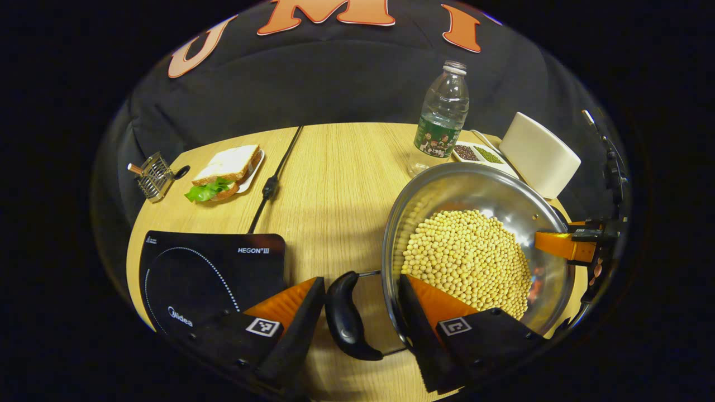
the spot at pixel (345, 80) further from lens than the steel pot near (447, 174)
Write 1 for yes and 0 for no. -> 1
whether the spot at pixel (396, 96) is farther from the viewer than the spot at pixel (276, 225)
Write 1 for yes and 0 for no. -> 1
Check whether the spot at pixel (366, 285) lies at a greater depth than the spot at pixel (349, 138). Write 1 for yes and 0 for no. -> 0
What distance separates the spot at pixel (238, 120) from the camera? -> ~14.0 in
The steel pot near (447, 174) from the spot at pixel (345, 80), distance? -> ~13.4 in
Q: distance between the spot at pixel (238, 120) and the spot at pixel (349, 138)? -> ~12.9 in
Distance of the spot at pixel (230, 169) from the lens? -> ~8.5 in
